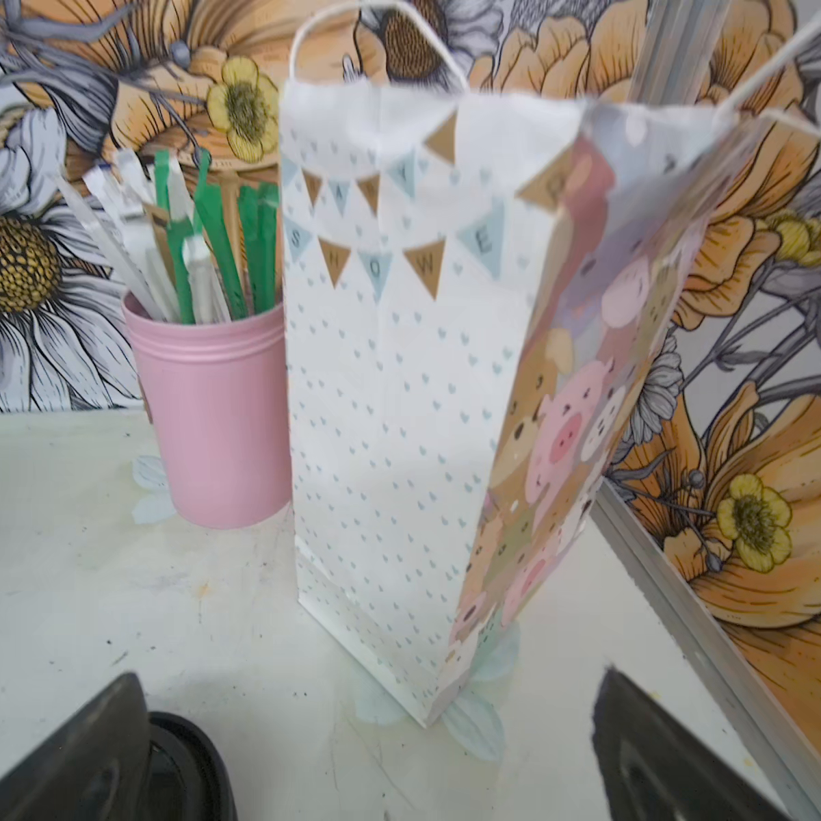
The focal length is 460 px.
Moving forward 0.2 metres along where it's aimed, does the hand stay short of the tall patterned paper gift bag located at x=401, y=426? -> No
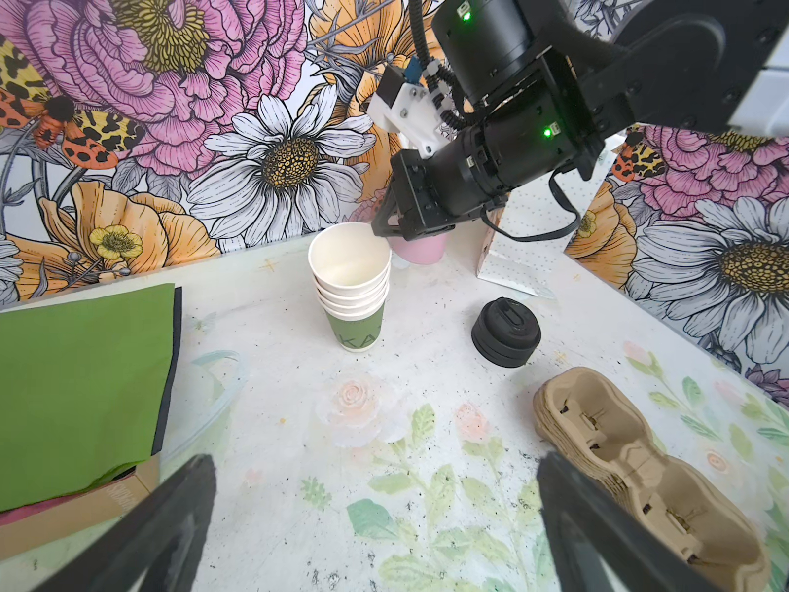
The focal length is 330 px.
Moving forward 0.4 metres along where it's aimed, does the hand stay short of the brown pulp cup carrier located at x=634, y=462? -> No
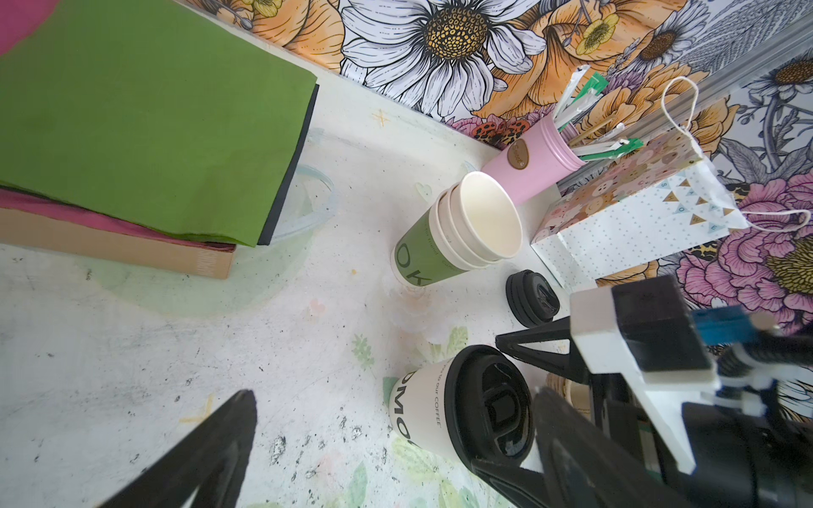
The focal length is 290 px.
Moving forward 0.048 metres along where it's aimed, does the hand stay short of the matt paper takeout coffee located at x=430, y=407? -> Yes
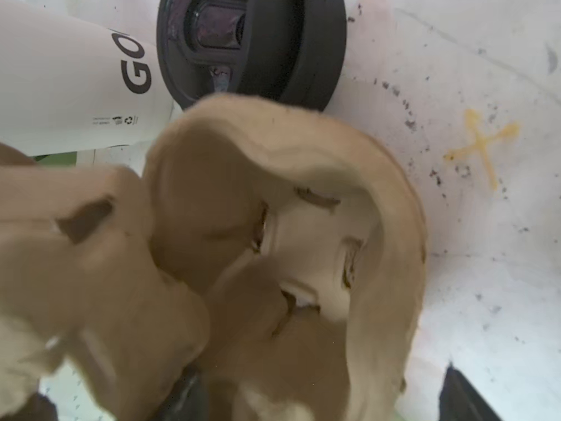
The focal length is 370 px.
Moving forward 0.055 metres along where it's aimed, does the hand stay short of the takeout coffee located at x=32, y=73? -> Yes
